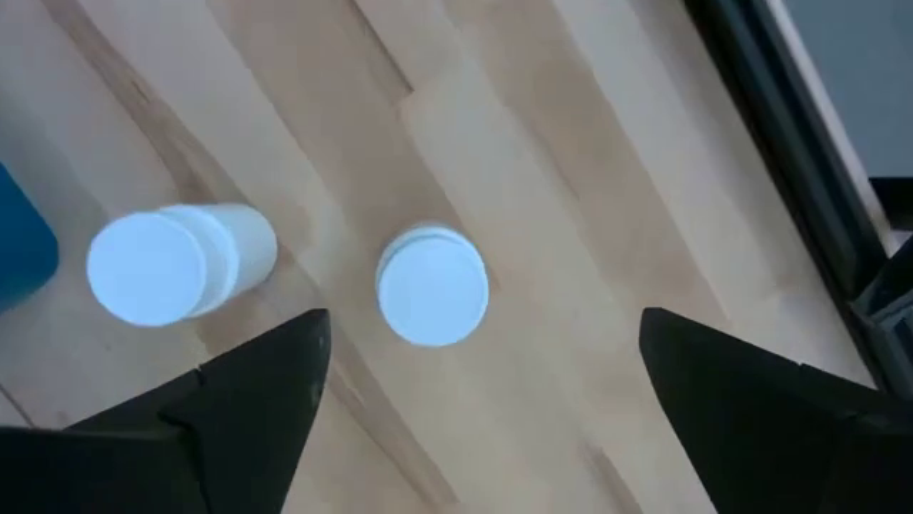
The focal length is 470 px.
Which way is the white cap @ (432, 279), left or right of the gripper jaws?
For alignment with the white cap @ (432, 279), the direction of travel is left.
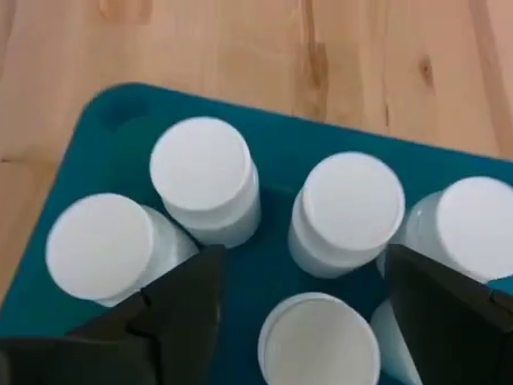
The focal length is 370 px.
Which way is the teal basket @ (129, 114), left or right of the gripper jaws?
For alignment with the teal basket @ (129, 114), the direction of travel is left.
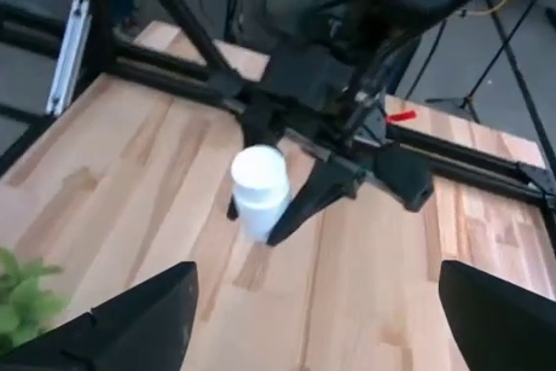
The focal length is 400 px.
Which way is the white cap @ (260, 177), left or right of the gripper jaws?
For alignment with the white cap @ (260, 177), the direction of travel is left.
